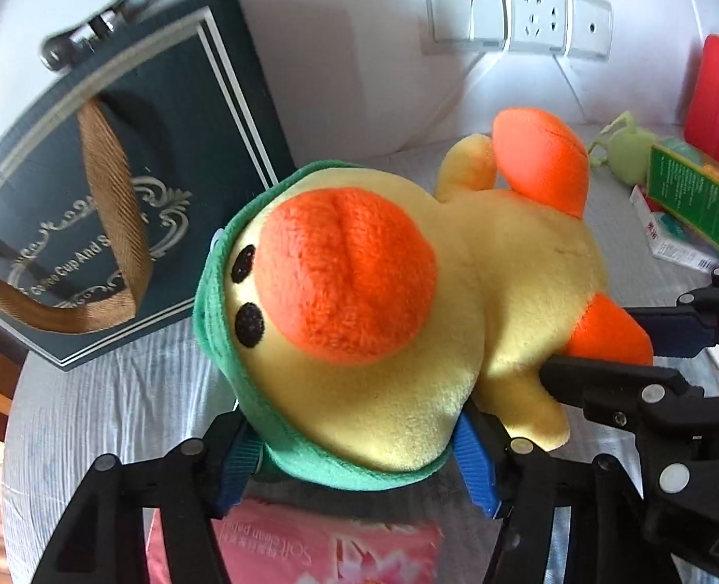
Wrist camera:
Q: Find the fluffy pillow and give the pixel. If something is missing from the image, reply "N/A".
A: N/A
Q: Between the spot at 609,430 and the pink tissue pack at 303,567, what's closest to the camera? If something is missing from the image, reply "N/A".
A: the pink tissue pack at 303,567
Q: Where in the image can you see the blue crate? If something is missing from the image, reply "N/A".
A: N/A
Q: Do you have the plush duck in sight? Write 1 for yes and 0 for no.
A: 1
